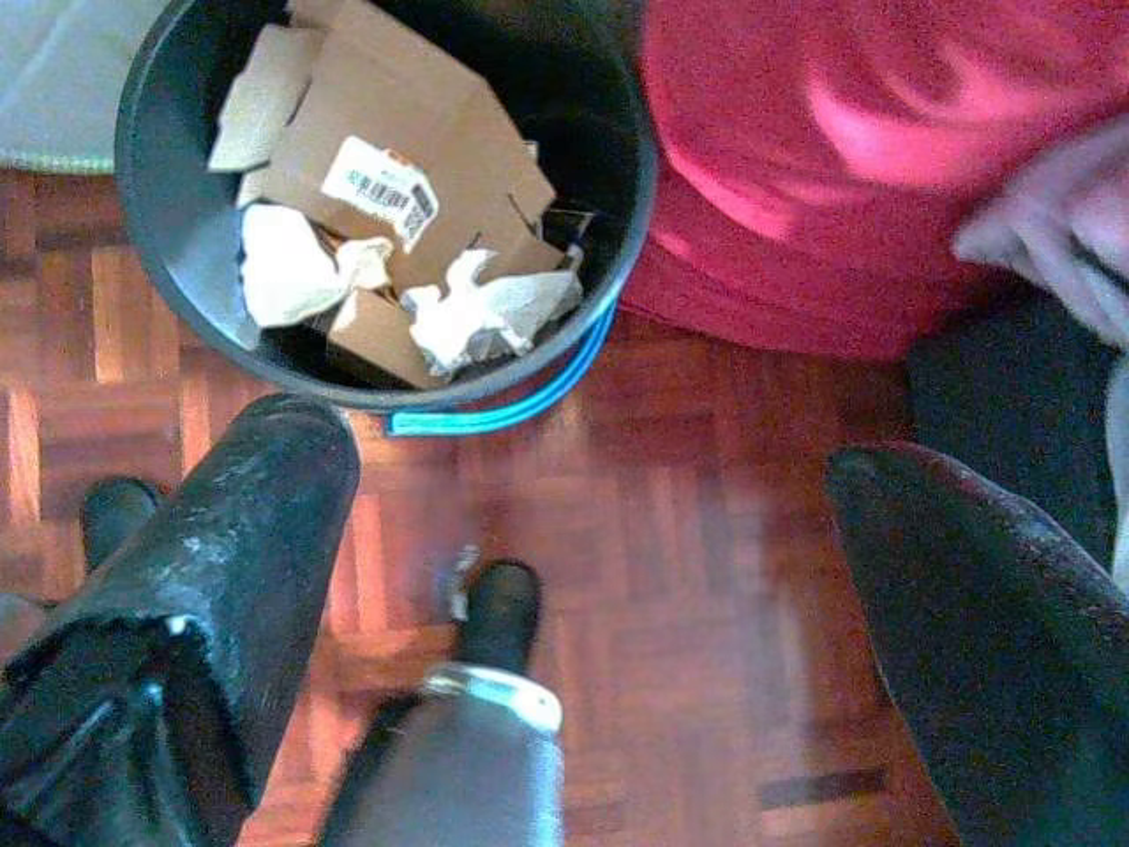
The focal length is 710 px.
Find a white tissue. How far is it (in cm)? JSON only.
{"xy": [484, 322], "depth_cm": 45.8}
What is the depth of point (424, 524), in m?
0.64
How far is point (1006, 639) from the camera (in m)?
0.07
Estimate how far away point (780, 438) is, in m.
0.66
